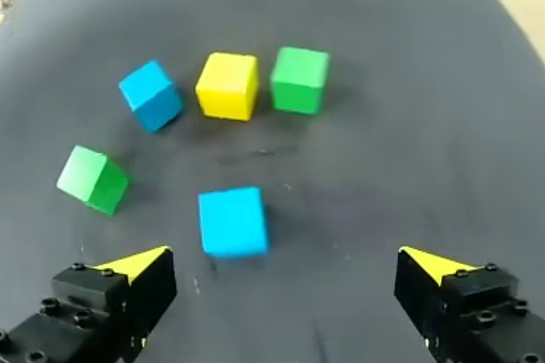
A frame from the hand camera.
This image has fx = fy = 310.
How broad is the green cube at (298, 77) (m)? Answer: 0.032
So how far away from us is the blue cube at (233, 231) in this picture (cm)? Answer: 14.0
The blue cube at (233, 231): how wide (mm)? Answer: 31
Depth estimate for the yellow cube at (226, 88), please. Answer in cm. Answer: 17.6
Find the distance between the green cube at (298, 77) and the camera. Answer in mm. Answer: 181
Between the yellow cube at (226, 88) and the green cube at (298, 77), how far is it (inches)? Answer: 1.7
